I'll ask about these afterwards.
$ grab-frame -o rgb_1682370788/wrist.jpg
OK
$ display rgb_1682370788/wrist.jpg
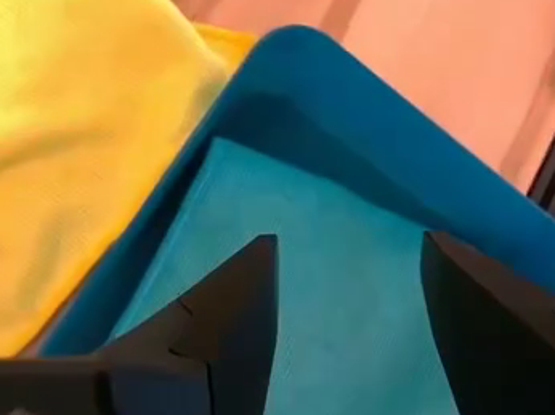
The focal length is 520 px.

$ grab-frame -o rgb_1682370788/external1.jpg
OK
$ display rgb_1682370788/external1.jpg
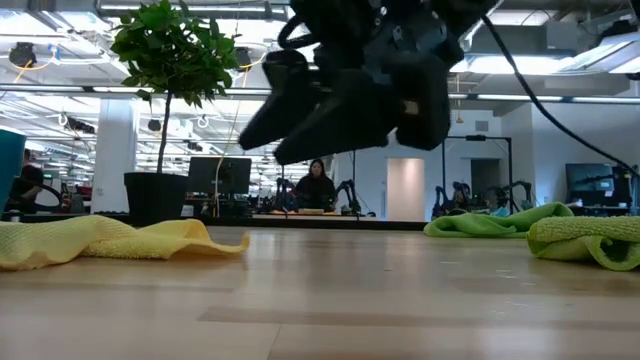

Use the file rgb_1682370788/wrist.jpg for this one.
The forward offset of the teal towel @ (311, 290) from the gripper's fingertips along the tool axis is 10.7 cm.
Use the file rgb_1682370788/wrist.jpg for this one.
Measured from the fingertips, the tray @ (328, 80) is 10.6 cm away.
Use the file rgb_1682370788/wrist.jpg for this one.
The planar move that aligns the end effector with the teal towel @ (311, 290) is 0.5 cm left and 7.9 cm down.
